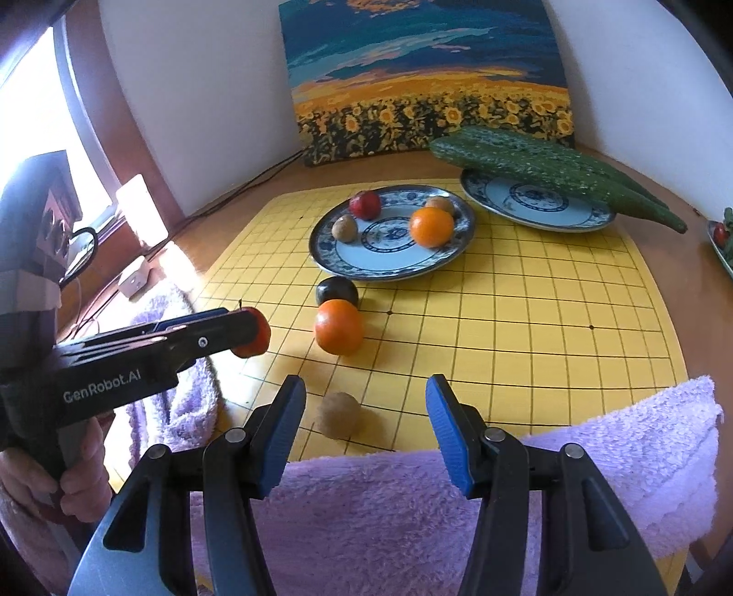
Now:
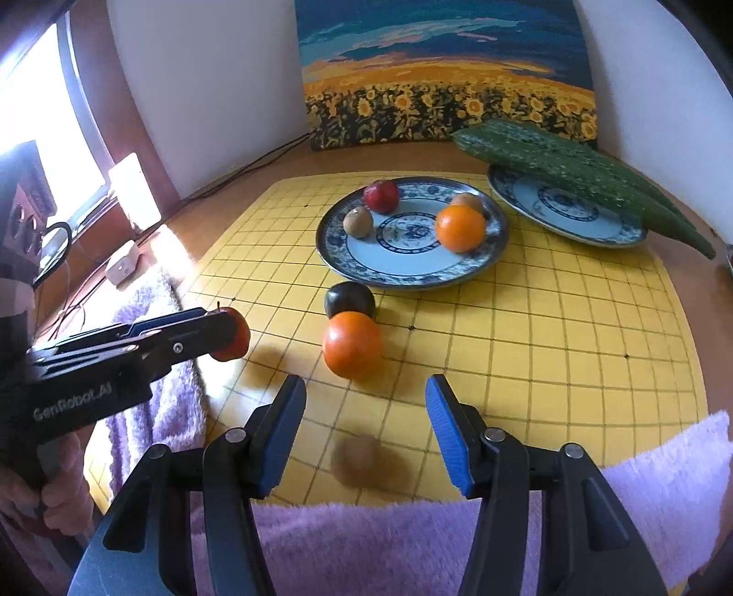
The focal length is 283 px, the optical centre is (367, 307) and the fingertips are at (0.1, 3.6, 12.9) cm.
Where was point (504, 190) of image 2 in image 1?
[476, 191]
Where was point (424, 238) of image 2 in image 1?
[402, 238]
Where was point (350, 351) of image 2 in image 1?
[336, 332]
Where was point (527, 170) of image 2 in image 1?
[496, 171]
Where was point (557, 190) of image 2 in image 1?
[529, 186]
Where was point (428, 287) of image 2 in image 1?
[402, 277]
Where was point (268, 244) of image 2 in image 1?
[269, 253]
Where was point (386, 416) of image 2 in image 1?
[367, 384]
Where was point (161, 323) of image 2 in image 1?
[184, 320]
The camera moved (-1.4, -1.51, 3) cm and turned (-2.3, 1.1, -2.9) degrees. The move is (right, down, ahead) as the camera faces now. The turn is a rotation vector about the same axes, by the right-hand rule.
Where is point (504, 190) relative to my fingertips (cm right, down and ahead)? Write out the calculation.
In image 1: (476, 191)
Lens distortion: too large to triangulate
Estimated depth ≈ 22.4 cm
Right of the camera ≈ 12.7 cm
Down from the camera ≈ -10.8 cm
Offset = (right, down, depth) - fingertips = (12.7, -10.8, 22.4) - (0.1, 3.6, 12.9) = (12.6, -14.4, 9.5) cm
Would closing now pinch that exact spot? no
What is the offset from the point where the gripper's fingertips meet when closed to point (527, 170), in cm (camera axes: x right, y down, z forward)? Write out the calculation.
In image 1: (496, 171)
Lens distortion: too large to triangulate
Estimated depth ≈ 20.7 cm
Right of the camera ≈ 14.8 cm
Down from the camera ≈ -12.6 cm
Offset = (right, down, depth) - fingertips = (14.8, -12.6, 20.7) - (0.1, 3.6, 12.9) = (14.7, -16.2, 7.8) cm
Would closing now pinch that exact spot? no
